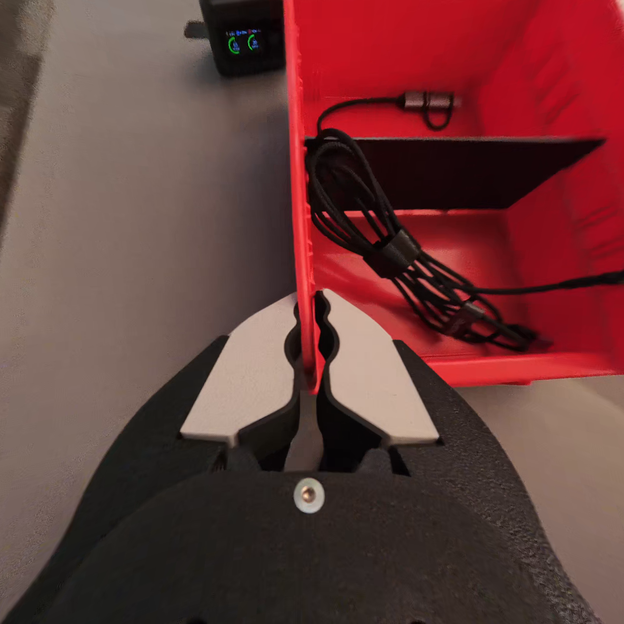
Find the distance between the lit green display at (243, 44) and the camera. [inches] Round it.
9 in
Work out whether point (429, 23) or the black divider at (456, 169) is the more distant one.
point (429, 23)
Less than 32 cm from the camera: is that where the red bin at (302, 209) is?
yes
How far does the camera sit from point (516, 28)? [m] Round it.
0.22 m
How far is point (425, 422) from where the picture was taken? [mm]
67 mm
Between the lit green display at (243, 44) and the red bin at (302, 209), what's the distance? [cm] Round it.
23 cm
